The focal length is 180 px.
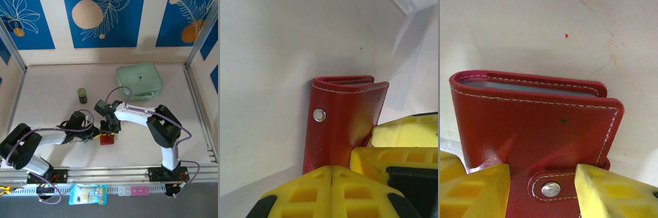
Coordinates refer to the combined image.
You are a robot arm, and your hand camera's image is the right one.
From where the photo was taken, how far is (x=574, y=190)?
9.6 centimetres

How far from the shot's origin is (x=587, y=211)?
75 millimetres

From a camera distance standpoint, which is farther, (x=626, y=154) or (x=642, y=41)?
(x=626, y=154)

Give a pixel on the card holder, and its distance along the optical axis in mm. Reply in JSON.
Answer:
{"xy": [533, 131], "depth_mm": 79}

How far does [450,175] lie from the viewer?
81 mm

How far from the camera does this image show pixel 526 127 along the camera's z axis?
0.078 m

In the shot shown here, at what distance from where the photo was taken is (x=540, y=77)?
0.082 meters

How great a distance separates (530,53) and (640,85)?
2.03 inches

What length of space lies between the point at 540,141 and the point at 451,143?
7.0cm

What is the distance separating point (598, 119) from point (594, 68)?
0.023m

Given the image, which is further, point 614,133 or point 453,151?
point 453,151

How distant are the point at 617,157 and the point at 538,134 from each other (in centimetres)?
5.1

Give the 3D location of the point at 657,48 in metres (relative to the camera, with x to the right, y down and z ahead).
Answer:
(0.044, -0.024, 0.073)

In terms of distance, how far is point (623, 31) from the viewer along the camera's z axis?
0.072 metres

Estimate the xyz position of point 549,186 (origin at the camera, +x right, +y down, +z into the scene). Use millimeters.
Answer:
(0, 40, 92)

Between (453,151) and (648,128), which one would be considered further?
(453,151)

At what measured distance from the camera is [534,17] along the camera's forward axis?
0.074 m

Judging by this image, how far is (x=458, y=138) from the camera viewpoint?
0.369 feet
